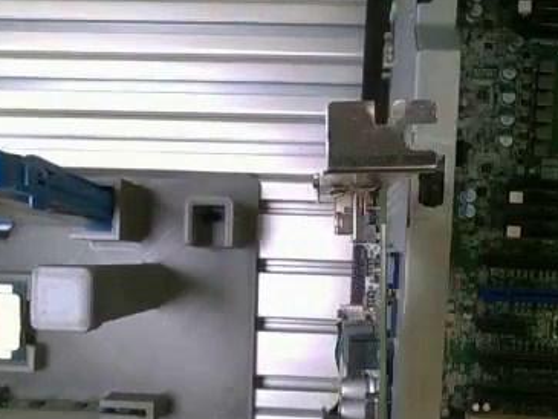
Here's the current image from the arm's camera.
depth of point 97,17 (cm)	43.0
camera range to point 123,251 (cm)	40.9
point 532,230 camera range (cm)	36.9
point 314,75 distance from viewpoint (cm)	41.0
